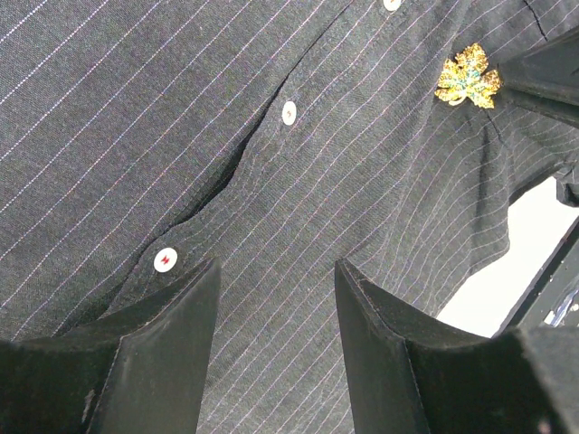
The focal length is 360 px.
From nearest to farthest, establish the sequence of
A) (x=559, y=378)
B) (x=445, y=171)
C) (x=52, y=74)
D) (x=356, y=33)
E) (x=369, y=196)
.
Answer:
(x=559, y=378)
(x=52, y=74)
(x=356, y=33)
(x=369, y=196)
(x=445, y=171)

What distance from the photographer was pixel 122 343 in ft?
0.213

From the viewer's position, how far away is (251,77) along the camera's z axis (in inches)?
6.47

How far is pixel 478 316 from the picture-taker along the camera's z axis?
32.7cm

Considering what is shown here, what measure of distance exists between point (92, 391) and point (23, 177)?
0.112 meters

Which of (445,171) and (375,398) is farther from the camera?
(445,171)

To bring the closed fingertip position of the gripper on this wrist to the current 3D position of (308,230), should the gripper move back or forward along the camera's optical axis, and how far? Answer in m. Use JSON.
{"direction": "forward", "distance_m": 0.055}

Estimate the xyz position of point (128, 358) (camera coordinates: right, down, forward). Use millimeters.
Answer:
(-30, 25, 65)

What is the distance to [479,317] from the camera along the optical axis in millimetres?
328

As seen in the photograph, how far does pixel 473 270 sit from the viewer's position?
29.8 centimetres

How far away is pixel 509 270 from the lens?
33.6 centimetres

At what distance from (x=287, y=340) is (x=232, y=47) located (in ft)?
0.534

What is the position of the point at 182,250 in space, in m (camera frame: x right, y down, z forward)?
(-0.051, 0.014, 0.164)

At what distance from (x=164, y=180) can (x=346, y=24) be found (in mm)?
122

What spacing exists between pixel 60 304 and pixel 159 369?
95 millimetres

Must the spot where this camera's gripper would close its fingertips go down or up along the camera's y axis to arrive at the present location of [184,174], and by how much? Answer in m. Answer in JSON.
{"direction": "up", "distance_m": 0.040}

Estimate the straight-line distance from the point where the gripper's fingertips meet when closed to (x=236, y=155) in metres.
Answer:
0.058

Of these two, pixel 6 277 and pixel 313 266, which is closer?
pixel 6 277

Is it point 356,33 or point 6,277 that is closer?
point 6,277

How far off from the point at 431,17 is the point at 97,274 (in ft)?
0.747

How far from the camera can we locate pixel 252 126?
0.556 feet

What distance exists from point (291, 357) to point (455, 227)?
0.159 metres

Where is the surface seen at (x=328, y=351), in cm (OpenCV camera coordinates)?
(2.5, 8.7, 23.5)

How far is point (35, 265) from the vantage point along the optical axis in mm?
139

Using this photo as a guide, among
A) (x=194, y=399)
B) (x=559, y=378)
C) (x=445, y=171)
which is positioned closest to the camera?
(x=559, y=378)

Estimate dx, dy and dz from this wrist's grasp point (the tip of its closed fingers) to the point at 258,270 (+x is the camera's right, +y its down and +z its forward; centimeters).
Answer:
(-1.2, 0.8, 4.4)

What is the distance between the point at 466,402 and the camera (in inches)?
1.75
